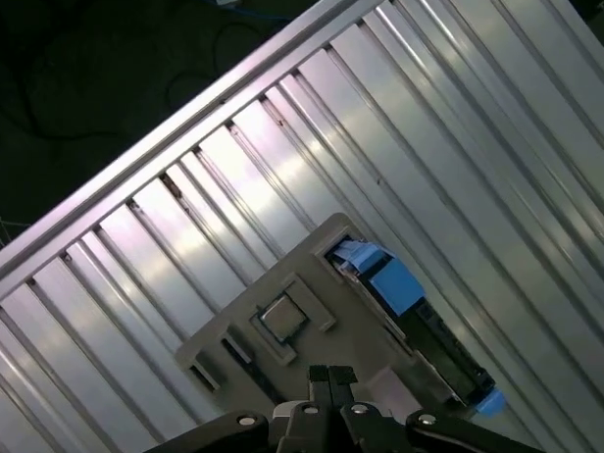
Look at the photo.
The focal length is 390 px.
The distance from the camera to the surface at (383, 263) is 21.5 cm.
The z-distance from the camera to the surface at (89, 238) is 36.6 cm.
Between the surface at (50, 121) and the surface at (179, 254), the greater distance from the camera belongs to the surface at (50, 121).
